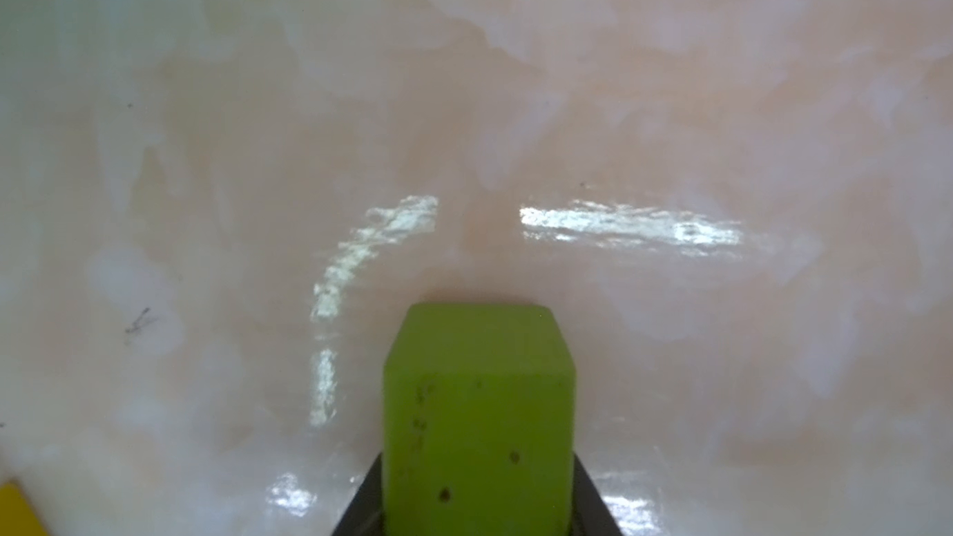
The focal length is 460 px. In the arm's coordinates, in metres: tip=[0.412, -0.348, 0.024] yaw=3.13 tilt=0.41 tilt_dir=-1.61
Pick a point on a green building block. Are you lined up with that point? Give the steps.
Green building block: pixel (479, 435)
Going straight down, the gripper lands at: (478, 471)
Offset right in the picture ≈ 0.000 m
Offset up in the picture ≈ 0.020 m
Picture right, in the arm's axes = (cos(yaw), sin(yaw)) = (cos(3.13), sin(3.13)) = (-1.000, 0.012)
Picture up, in the arm's axes = (-sin(yaw), cos(yaw)) = (-0.012, -1.000)
Move = offset right × picture right + offset up × picture up = 0.000 × (-1.000, 0.012) + 0.020 × (-0.012, -1.000) = (0.000, -0.020) m
Target = tip + move = (0.412, -0.348) + (0.000, -0.020) = (0.412, -0.368) m
Distance to move = √(0.000² + (-0.020)²) = 0.02000 m
Lined up (within 0.02 m)? 0.02000 ≥ 0.02, so no
